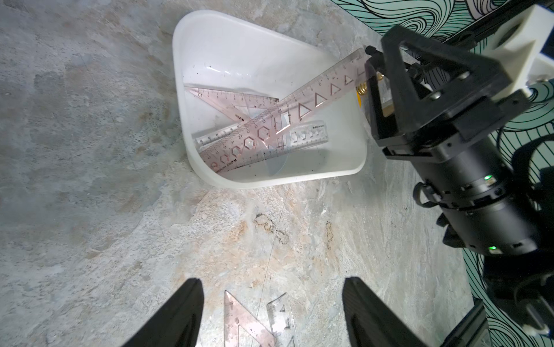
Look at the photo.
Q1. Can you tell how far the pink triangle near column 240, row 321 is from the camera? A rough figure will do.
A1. That's 8 in.

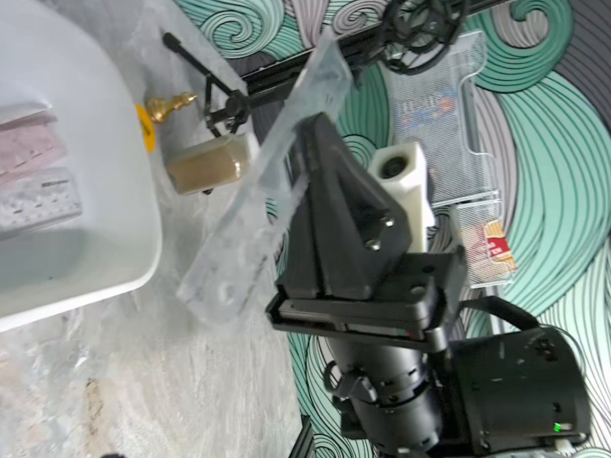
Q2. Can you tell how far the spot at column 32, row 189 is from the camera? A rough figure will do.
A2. That's 9 in.

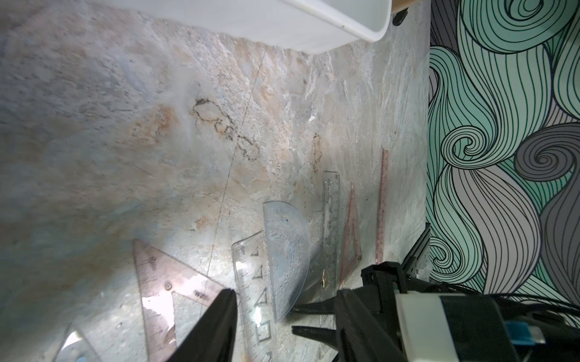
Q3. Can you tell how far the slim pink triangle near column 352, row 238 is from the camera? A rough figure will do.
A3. That's 11 in.

